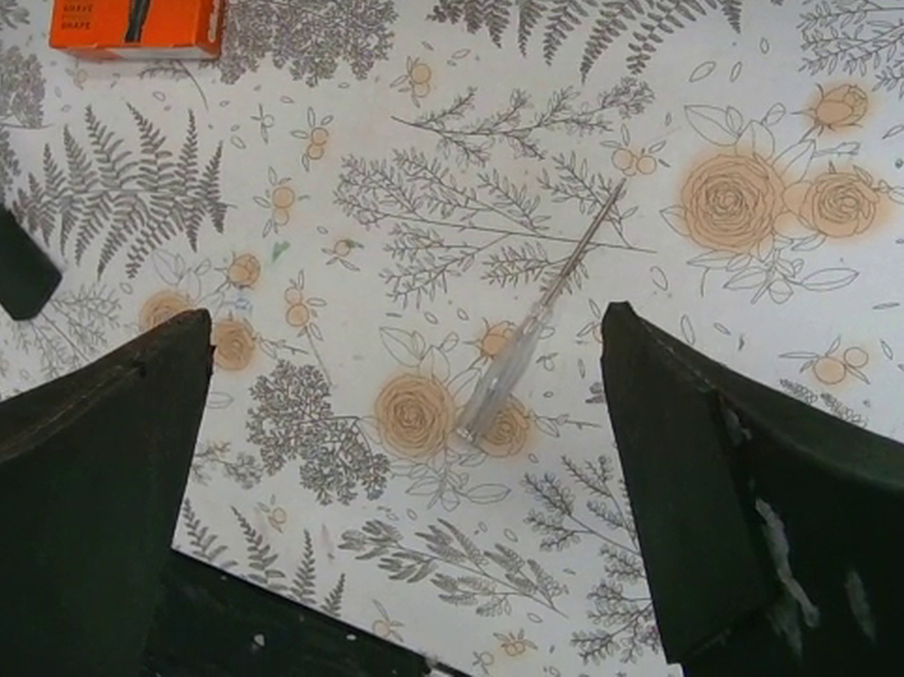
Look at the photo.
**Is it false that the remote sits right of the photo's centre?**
Yes

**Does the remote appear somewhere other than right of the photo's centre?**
Yes

